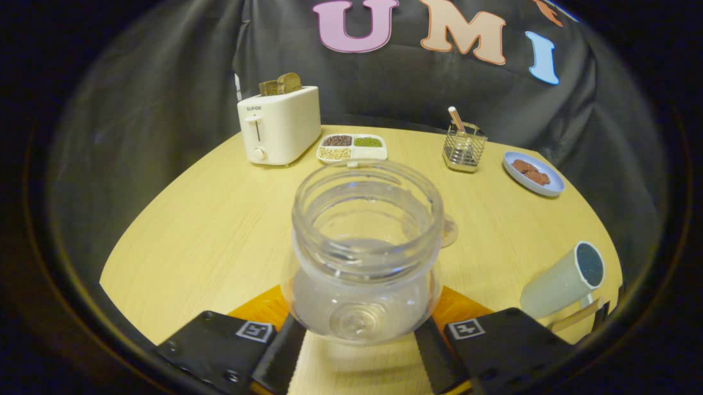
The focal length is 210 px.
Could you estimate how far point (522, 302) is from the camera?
177 mm

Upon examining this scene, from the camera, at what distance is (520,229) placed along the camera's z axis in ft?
0.97

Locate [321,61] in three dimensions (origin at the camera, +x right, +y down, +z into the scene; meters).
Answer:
(-0.108, -0.509, 0.541)

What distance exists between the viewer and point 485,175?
0.42 m

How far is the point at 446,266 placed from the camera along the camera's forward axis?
0.25m

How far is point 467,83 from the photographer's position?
0.54 metres

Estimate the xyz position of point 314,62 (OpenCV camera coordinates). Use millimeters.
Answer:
(-132, -507, 544)

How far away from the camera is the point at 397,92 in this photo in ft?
2.00

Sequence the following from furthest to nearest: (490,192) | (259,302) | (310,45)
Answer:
(310,45), (490,192), (259,302)

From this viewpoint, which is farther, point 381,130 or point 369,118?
point 369,118

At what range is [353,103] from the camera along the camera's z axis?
65.3 centimetres

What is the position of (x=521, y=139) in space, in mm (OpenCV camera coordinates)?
(712, -280, 633)

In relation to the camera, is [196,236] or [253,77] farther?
[253,77]

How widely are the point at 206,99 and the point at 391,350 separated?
0.82 m

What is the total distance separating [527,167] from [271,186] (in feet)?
2.17

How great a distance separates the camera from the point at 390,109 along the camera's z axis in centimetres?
66.0

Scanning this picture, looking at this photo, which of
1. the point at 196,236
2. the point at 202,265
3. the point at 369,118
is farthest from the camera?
the point at 369,118

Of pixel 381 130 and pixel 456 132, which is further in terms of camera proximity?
pixel 381 130

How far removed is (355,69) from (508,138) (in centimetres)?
66.9

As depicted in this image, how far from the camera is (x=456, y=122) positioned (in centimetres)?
33.6

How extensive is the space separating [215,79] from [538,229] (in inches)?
39.05

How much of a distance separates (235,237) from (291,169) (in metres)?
0.20

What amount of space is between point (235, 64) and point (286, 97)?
451 mm
